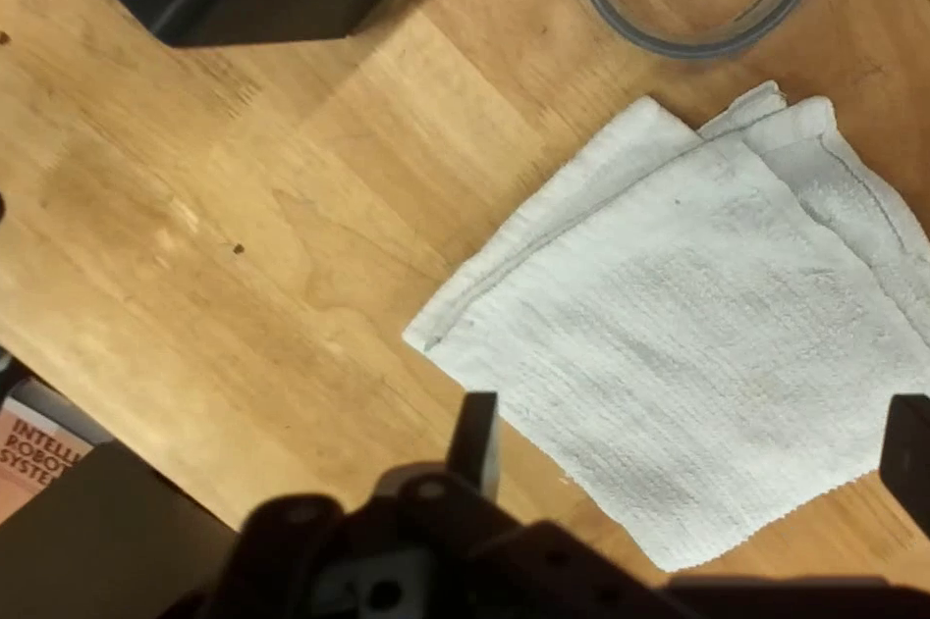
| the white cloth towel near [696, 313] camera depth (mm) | 349 |
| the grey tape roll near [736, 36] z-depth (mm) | 276 |
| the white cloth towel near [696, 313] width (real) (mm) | 210 |
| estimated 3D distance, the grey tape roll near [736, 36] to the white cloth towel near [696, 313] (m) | 0.128 |
